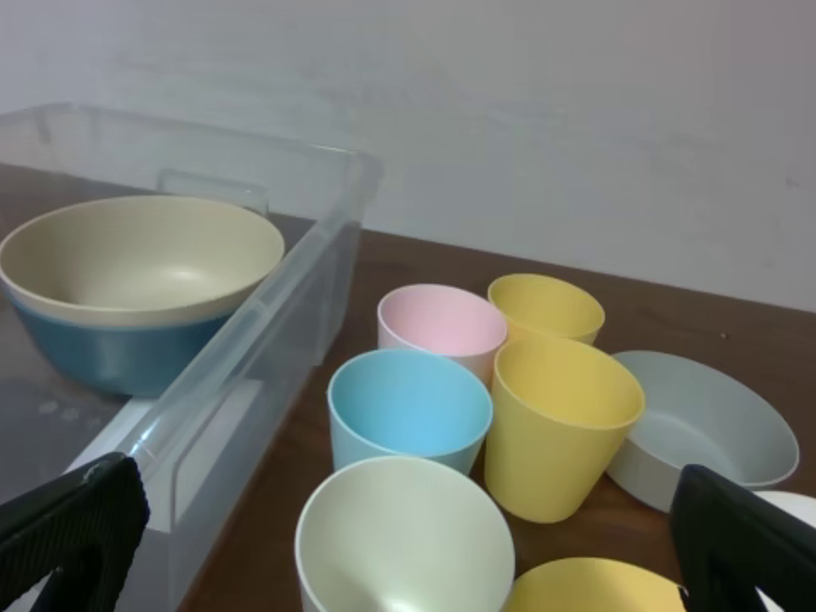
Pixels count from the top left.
Q1. Cropping steadily from the right border, which object starts losing pixels first: the light blue cup at pixel <410, 400> or the yellow cup at pixel <565, 390>?
A1. the yellow cup

Q2. With x set to the light blue cup at pixel <410, 400>'s center column, would img[:, x:] contain the yellow cup at pixel <565, 390>'s center?
A2. yes

